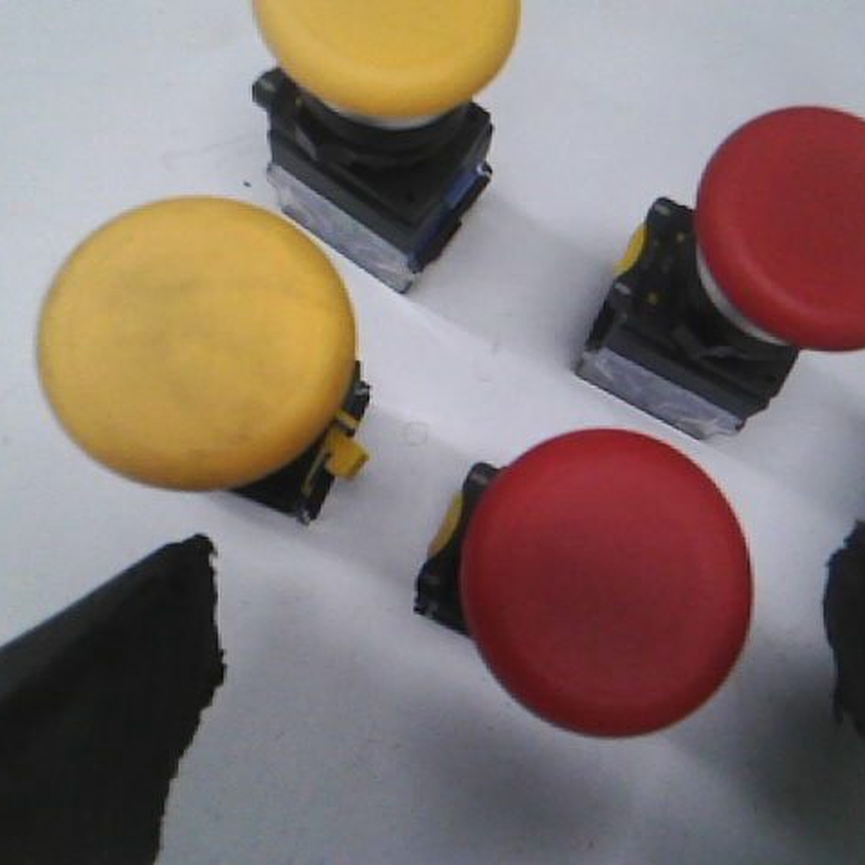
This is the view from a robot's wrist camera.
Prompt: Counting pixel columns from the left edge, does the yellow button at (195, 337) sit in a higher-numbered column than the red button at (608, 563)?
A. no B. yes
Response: A

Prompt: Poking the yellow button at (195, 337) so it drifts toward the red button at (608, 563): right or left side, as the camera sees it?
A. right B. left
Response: B

